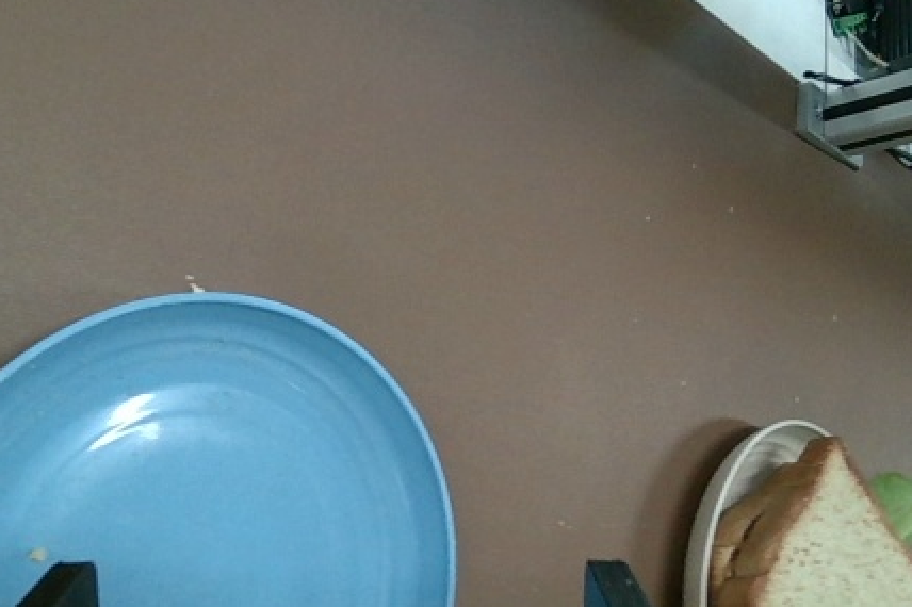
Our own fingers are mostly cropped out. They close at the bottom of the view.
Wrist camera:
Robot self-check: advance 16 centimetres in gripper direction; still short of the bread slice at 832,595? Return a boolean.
true
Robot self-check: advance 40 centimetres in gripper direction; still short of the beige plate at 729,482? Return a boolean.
false
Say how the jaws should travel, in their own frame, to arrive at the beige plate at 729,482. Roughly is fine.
right: 19 centimetres, down: 8 centimetres and forward: 28 centimetres
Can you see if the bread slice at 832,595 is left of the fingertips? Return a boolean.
false
